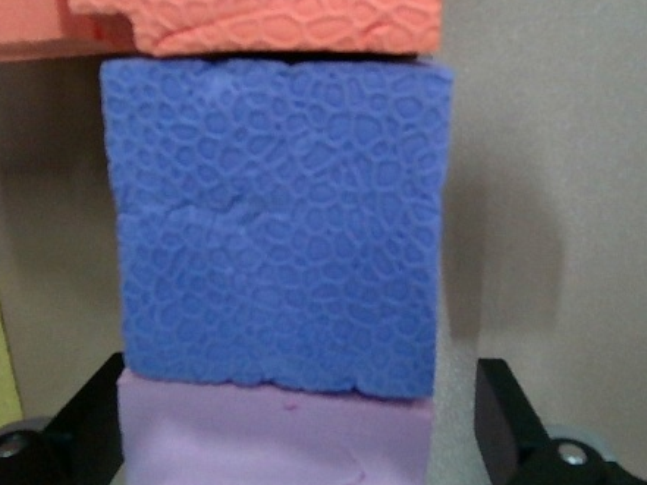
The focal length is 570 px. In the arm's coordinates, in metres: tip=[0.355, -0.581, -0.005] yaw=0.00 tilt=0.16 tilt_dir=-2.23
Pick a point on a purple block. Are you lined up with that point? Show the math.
Purple block: pixel (279, 449)
Going straight down, the gripper lands at: (312, 381)
Gap right in the picture ≈ 0.004 m
Gap up in the picture ≈ 0.024 m (measured in the arm's xy plane; from this camera angle, the point appears below the landing spot)
Picture right, in the arm's axes = (cos(yaw), sin(yaw)) = (cos(0.00), sin(0.00)) = (1.000, 0.000)
Picture up, in the arm's axes = (-sin(yaw), cos(yaw)) = (0.000, 1.000)
Move = gap right × picture right + gap up × picture up = 0.004 × (1.000, 0.000) + 0.024 × (0.000, 1.000) = (0.004, 0.024) m
New position = tip + move = (0.355, -0.581) + (0.004, 0.024) = (0.359, -0.557) m
Distance to move = √(0.004² + 0.024²) = 0.024 m
Lined up (within 0.02 m)? 0.024 ≥ 0.02, so no
